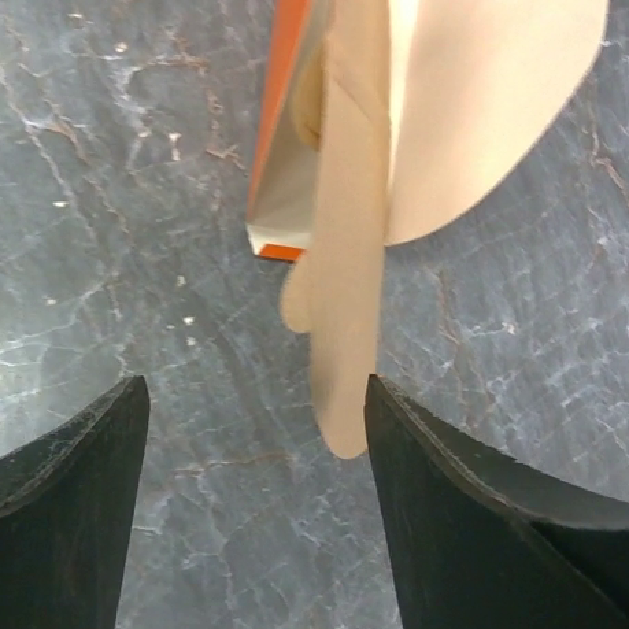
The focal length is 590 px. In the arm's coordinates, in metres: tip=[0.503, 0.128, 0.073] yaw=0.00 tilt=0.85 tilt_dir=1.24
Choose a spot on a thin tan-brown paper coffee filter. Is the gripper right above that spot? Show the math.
Thin tan-brown paper coffee filter: pixel (506, 45)
Where the gripper would land: (199, 358)
Error right in the picture ≈ 0.062 m
Error up in the picture ≈ 0.086 m
Picture right, in the arm's axes = (cos(yaw), sin(yaw)) = (cos(0.00), sin(0.00)) = (1.000, 0.000)
Picture up, in the arm's axes = (-sin(yaw), cos(yaw)) = (0.000, 1.000)
Move = error right × picture right + error up × picture up = 0.062 × (1.000, 0.000) + 0.086 × (0.000, 1.000) = (0.062, 0.086) m
Target = tip + move = (0.503, 0.128) + (0.062, 0.086) = (0.565, 0.214) m
Length of the move = √(0.062² + 0.086²) = 0.106 m
Lined up (within 0.02 m)? 0.106 ≥ 0.02, so no
